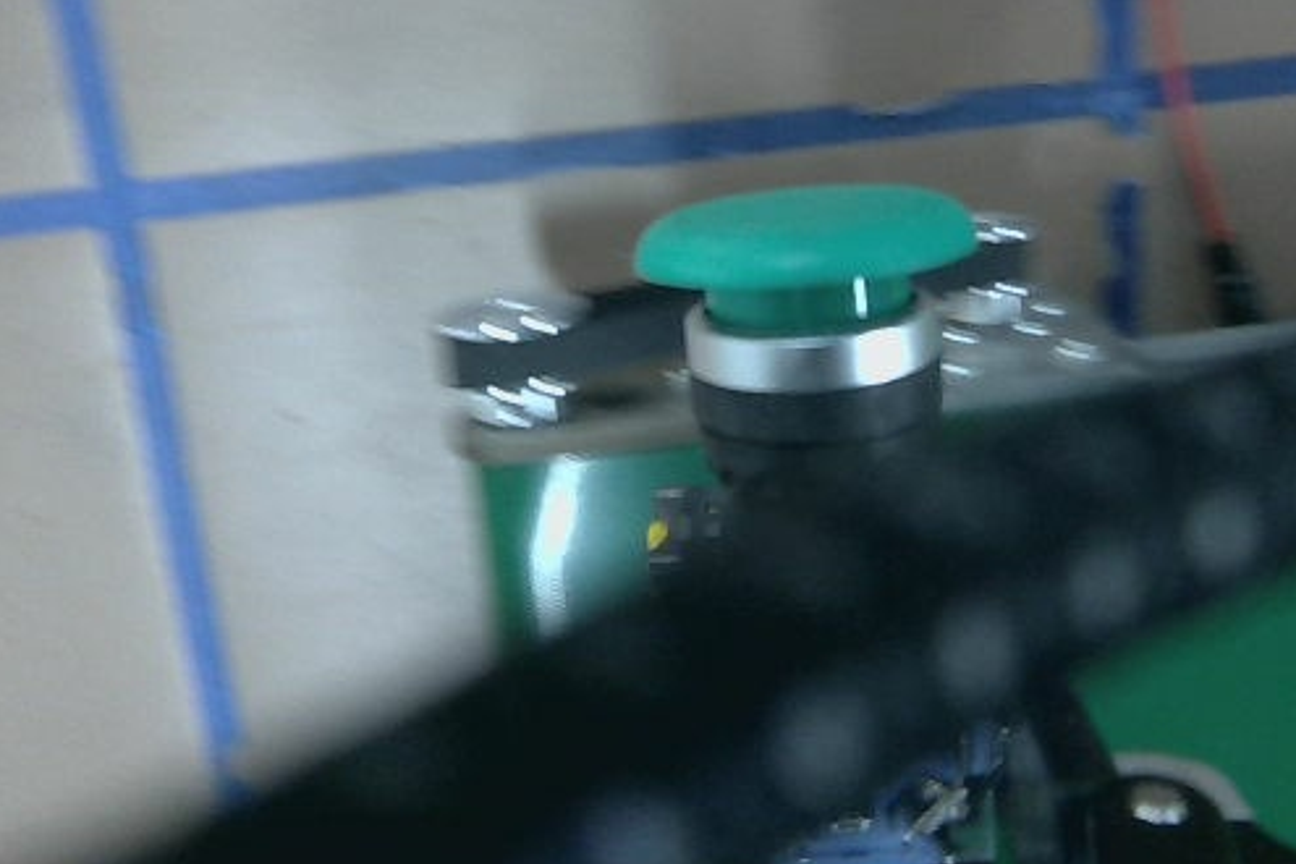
What is the real-world size of the green button at its longest? (Unit: centimetres) Answer in a sentence.

It measures roughly 5.2 cm.

